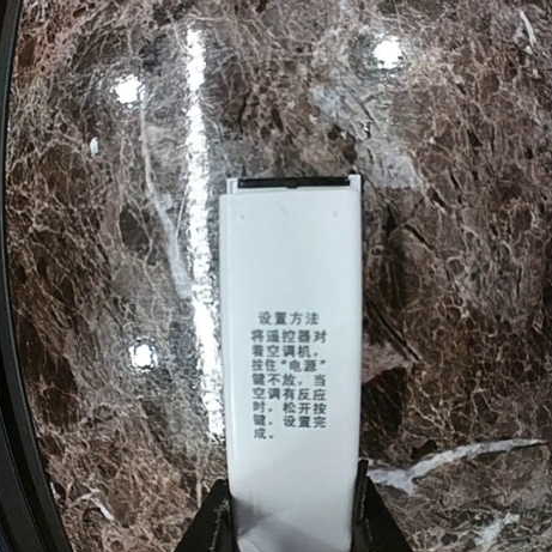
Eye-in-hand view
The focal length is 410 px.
**Is the gap between the fingertips and the white strip at [401, 479] smaller than 30 millimeters? (Y/N)**
N

